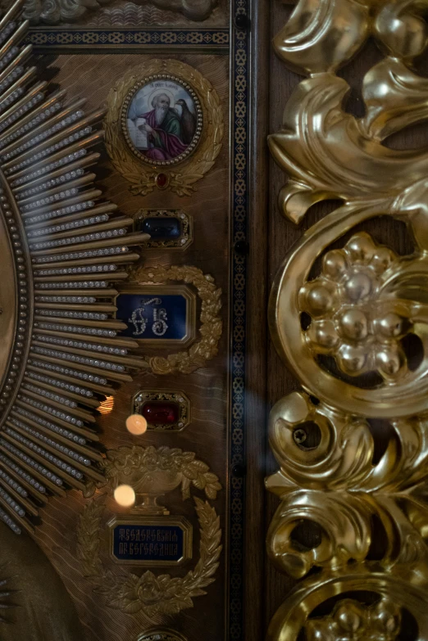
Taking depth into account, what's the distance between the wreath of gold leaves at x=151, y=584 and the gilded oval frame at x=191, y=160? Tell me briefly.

316 mm or so.

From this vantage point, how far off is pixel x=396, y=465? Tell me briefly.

Depth: 707 mm.

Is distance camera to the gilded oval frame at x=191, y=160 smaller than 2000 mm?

Yes.

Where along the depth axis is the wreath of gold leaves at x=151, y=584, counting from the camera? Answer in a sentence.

It's about 739 mm away.

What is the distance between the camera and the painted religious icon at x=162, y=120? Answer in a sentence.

The depth is 732 mm.

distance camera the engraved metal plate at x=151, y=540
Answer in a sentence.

That's 739 mm.

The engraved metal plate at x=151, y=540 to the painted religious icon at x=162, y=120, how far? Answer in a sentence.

It's about 311 mm.

